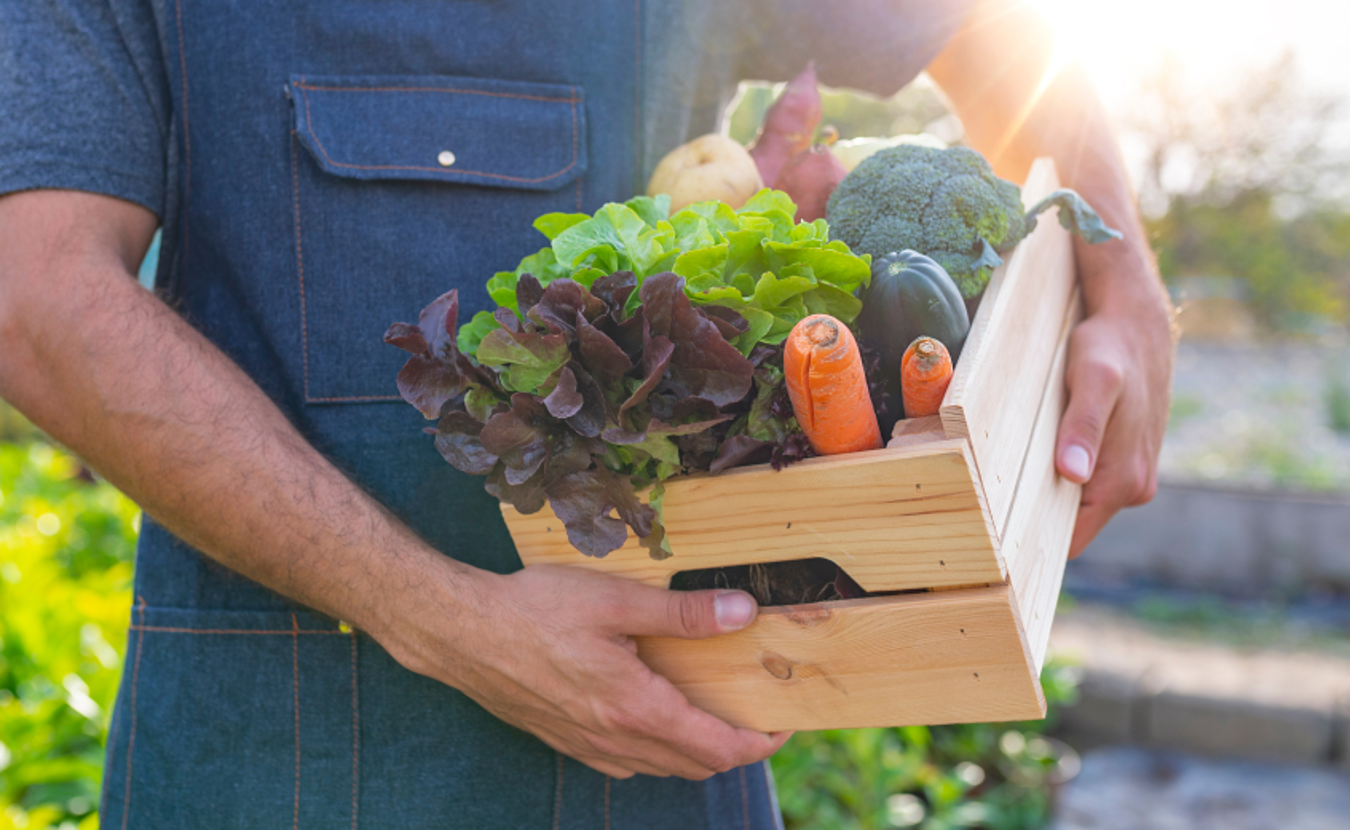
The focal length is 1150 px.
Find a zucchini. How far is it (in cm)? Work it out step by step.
Pixel: (907, 320)
Endpoints: (883, 436), (923, 256)
Size in the image = √((923 - 883)² + (436 - 256)²) = 184 px
Actual size ≈ 9.7 cm
Depth = focal length · actual size / size in the image = 1150 · 9.7 / 184 = 60.6 cm
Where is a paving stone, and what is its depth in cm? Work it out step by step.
Pixel: (1239, 728)
Endpoints: (1149, 717), (1331, 739)
Size in the image = √((1331 - 1149)² + (739 - 717)²) = 183 px
Actual size ≈ 30.1 cm
Depth = focal length · actual size / size in the image = 1150 · 30.1 / 183 = 189.2 cm
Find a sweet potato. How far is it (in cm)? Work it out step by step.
Pixel: (787, 125)
Endpoints: (765, 185), (814, 63)
Size in the image = √((814 - 765)² + (185 - 63)²) = 131 px
Actual size ≈ 9.3 cm
Depth = focal length · actual size / size in the image = 1150 · 9.3 / 131 = 81.6 cm
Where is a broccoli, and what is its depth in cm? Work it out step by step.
Pixel: (943, 211)
Endpoints: (832, 198), (1119, 233)
Size in the image = √((1119 - 832)² + (233 - 198)²) = 289 px
Actual size ≈ 16.9 cm
Depth = focal length · actual size / size in the image = 1150 · 16.9 / 289 = 67.2 cm
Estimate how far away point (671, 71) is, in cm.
80.1
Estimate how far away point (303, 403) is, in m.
0.724
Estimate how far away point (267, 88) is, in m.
0.712
